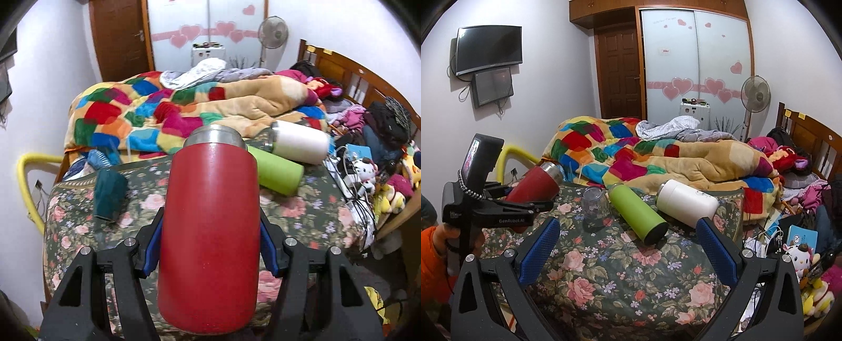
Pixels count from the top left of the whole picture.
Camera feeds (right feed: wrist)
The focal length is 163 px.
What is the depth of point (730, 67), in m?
1.43
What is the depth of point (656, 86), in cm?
190.7
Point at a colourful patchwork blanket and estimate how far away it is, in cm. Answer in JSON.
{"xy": [632, 160], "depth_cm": 78.7}
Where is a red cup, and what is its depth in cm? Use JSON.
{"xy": [534, 186], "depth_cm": 21.5}
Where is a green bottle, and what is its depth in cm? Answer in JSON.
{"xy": [639, 213], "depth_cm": 33.8}
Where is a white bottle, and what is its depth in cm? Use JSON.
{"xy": [687, 202], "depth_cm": 32.7}
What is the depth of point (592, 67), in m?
2.47
